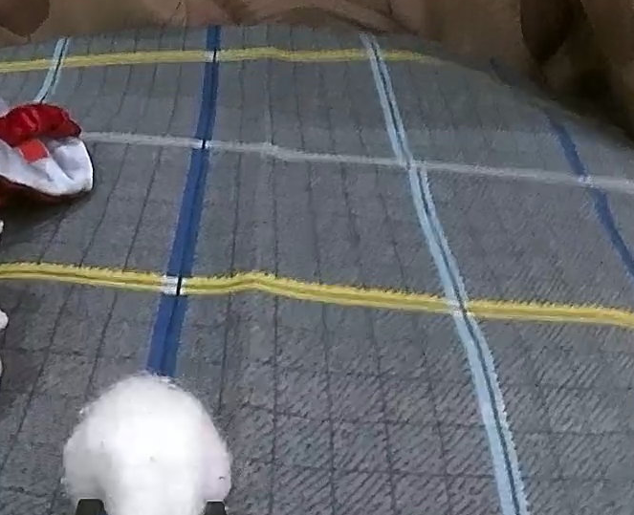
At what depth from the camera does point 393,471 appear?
151 mm

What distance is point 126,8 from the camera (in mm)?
383

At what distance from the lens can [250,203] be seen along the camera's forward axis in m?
0.248

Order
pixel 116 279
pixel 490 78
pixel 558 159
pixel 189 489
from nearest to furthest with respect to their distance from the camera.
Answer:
pixel 189 489 → pixel 116 279 → pixel 558 159 → pixel 490 78

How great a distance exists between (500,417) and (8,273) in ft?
0.578

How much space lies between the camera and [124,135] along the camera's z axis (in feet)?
0.946

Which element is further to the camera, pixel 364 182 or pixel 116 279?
pixel 364 182

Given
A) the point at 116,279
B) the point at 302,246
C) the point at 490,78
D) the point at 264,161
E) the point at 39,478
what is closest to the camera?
the point at 39,478

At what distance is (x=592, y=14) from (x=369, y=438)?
1.149 feet

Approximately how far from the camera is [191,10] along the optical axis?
39.9 cm

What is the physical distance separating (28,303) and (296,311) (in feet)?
0.301

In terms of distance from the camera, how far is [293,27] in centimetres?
39.9

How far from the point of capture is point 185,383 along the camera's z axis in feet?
0.539

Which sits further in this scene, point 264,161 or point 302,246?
point 264,161

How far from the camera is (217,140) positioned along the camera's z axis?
11.55 inches

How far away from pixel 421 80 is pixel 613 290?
0.184 meters

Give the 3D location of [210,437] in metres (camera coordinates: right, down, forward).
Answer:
(-0.021, 0.037, 0.115)

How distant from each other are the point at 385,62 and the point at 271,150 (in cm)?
12.9

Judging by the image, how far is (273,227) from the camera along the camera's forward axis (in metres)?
0.236

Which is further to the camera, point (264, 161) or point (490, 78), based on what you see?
point (490, 78)

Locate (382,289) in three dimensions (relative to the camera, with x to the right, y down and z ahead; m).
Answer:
(0.024, 0.011, 0.214)

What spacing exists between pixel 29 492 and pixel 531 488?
13.8 cm

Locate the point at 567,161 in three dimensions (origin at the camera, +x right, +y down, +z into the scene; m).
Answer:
(0.146, -0.059, 0.315)
